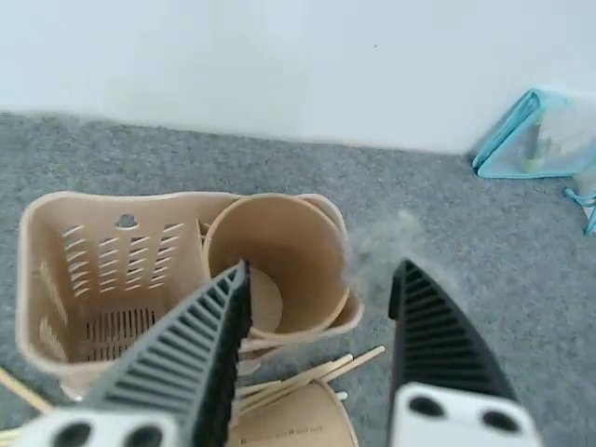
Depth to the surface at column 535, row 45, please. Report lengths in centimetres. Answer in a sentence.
Relative to the camera, the surface at column 535, row 45 sits at a depth of 46.1 cm.
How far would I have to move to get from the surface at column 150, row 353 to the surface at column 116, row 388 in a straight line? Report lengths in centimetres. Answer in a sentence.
The direct distance between the surface at column 150, row 353 and the surface at column 116, row 388 works out to 1.1 cm.
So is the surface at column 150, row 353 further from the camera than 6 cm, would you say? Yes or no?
yes
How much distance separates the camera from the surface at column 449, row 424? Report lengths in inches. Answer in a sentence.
From the viewpoint of this photo, the surface at column 449, row 424 is 2.8 in away.
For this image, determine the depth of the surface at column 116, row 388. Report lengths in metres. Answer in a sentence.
The camera sees the surface at column 116, row 388 at a depth of 0.084 m.
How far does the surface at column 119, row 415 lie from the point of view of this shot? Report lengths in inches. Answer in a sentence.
The distance between the lens and the surface at column 119, row 415 is 2.9 in.
